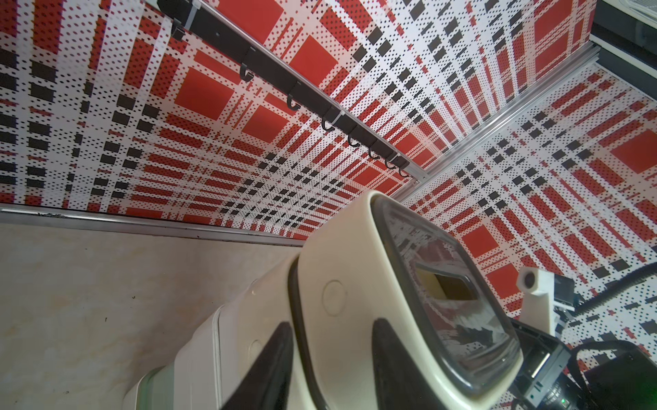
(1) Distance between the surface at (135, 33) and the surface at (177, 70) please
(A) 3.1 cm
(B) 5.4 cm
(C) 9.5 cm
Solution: B
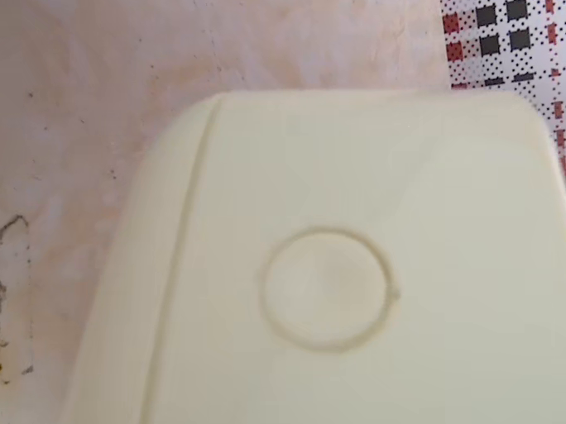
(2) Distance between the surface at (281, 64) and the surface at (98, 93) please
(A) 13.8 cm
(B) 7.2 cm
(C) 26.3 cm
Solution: A
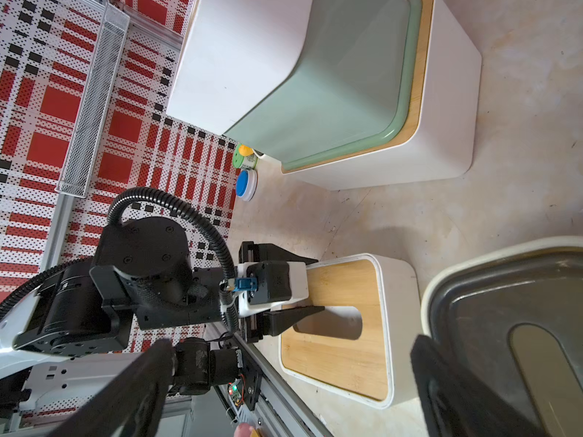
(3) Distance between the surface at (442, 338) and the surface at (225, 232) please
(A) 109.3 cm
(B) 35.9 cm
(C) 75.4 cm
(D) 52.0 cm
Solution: C
